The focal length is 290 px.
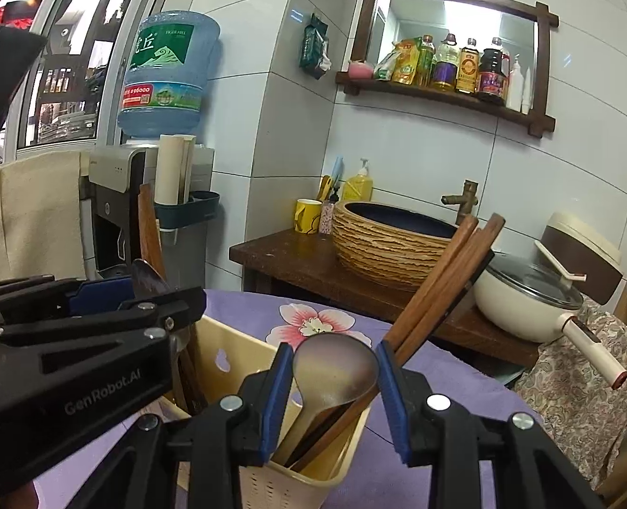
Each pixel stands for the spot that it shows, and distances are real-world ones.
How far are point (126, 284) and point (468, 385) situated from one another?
1.360 ft

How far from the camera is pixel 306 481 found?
8.6 centimetres

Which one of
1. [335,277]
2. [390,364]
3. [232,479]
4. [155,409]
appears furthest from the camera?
[335,277]

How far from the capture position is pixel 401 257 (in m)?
0.581

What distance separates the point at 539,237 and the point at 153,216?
1044 mm

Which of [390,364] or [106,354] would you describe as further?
[390,364]

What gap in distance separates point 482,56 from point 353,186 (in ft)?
2.111

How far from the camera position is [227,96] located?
73.3 centimetres

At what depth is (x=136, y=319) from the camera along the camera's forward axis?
0.262 ft

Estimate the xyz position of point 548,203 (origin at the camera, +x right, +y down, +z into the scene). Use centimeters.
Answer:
(77.1, -18.9, 71.7)

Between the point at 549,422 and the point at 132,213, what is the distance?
1.089m

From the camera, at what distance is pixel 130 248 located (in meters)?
0.643

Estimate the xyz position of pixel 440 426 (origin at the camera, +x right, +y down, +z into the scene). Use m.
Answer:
(0.034, 0.046, 0.062)

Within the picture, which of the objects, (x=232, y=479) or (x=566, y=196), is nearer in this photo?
(x=232, y=479)

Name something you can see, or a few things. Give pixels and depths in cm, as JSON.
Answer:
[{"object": "pale spoon", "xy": [335, 364], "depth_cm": 11.5}]

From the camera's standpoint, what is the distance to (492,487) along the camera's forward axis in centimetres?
17.7

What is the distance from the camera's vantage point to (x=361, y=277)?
2.229 ft

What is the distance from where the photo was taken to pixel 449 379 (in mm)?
350
